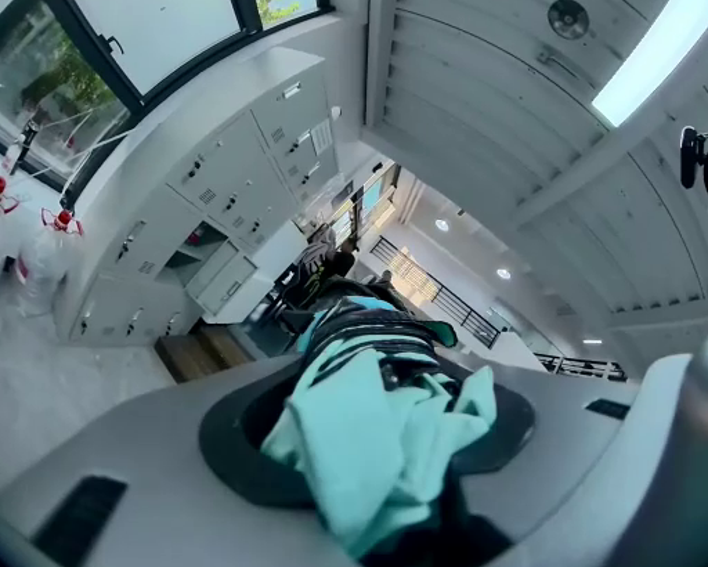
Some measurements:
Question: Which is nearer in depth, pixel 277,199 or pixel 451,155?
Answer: Pixel 277,199

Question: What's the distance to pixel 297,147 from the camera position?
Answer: 1.00 m

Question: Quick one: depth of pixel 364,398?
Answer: 0.07 m

